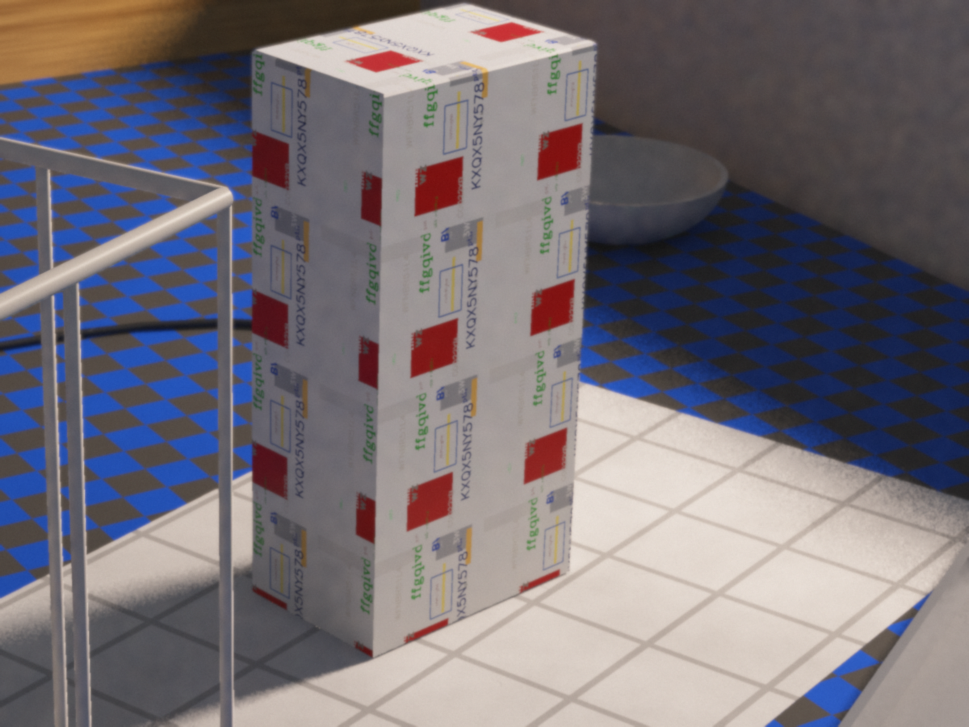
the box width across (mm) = 105
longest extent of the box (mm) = 195
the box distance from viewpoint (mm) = 771
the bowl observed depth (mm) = 1202
